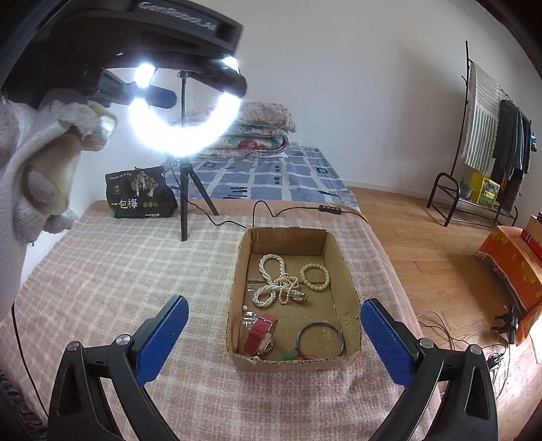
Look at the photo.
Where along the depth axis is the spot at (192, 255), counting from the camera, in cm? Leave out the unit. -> 42.1
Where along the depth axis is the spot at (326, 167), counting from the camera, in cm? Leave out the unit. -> 107.2
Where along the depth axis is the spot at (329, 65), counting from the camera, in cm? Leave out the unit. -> 113.5
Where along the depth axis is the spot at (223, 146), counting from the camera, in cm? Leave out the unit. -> 109.8
